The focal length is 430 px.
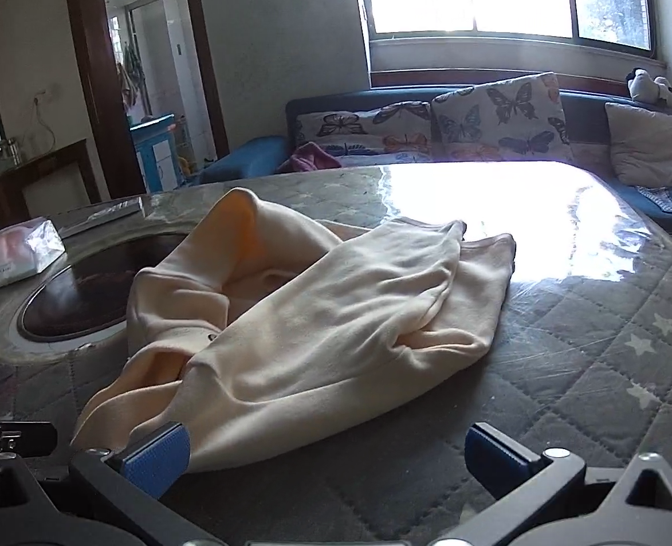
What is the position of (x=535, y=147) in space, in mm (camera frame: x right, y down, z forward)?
(879, -577, 1691)

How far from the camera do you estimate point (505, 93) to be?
167.0 centimetres

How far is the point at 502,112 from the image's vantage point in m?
1.692

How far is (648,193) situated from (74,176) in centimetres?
304.7

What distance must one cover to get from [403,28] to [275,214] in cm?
264.1

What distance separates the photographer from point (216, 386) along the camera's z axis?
181 millimetres

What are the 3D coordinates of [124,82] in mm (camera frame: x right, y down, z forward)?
(-1829, -1736, 3150)

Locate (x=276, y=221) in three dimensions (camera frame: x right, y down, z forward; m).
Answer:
(-0.045, -0.040, 0.324)

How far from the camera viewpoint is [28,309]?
1.269 feet

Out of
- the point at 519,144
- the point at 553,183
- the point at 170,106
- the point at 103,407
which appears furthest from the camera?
the point at 170,106

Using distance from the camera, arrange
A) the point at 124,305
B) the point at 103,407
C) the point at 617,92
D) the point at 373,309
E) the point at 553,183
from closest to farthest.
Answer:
the point at 103,407
the point at 373,309
the point at 124,305
the point at 553,183
the point at 617,92

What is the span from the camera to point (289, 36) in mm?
1869

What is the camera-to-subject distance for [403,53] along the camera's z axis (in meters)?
2.376

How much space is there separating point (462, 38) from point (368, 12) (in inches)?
24.08

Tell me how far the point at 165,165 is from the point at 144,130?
50.5 cm

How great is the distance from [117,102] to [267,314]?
2.624m

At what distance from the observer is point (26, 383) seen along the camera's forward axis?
0.853 ft

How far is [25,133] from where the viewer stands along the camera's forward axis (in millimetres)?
2134

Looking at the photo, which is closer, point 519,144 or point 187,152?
point 519,144

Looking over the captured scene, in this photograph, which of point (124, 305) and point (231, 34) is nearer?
point (124, 305)

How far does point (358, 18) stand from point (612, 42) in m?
1.800

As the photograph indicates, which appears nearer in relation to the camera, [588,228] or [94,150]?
[588,228]

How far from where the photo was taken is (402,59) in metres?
2.394
